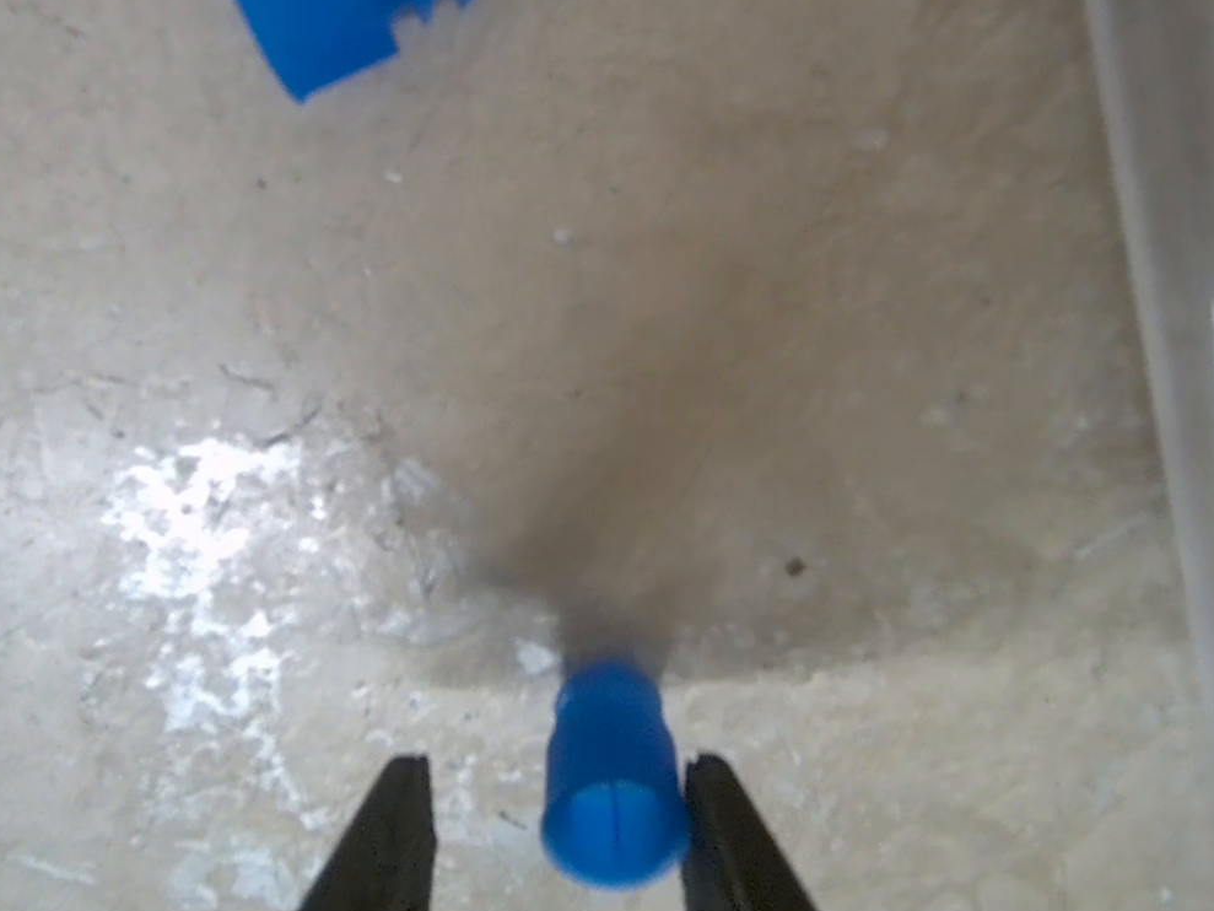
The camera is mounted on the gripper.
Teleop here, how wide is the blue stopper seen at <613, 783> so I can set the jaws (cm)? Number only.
1.5
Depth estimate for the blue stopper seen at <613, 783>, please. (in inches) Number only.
3.5
